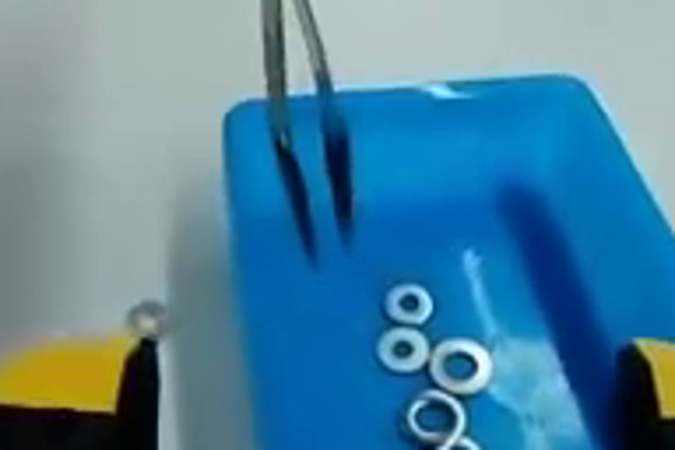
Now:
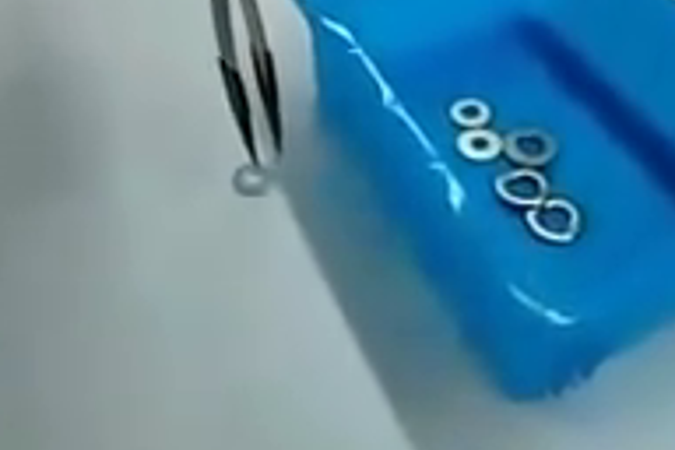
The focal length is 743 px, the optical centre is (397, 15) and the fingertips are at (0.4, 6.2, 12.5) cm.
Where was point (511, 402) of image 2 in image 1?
out of view
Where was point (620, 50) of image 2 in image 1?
[604, 260]
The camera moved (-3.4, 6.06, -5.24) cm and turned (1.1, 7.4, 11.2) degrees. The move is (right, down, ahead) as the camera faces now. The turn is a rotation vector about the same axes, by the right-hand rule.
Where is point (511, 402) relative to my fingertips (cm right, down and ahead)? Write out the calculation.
In image 1: out of view, so can't triangulate
Depth ≈ 18.4 cm
Right of the camera ≈ 3.2 cm
Down from the camera ≈ 10.7 cm
Offset = (right, down, depth) − fingertips = (3.2, 10.7, 18.4) − (0.4, 6.2, 12.5) = (2.8, 4.5, 5.9) cm
Would the fingertips close on that exact spot? no
